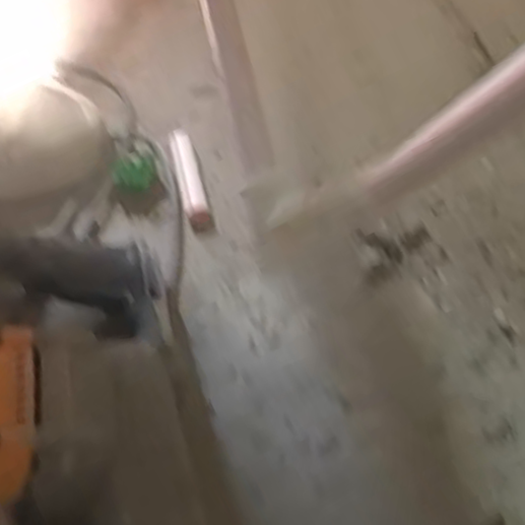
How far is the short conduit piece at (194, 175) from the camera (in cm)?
63.4
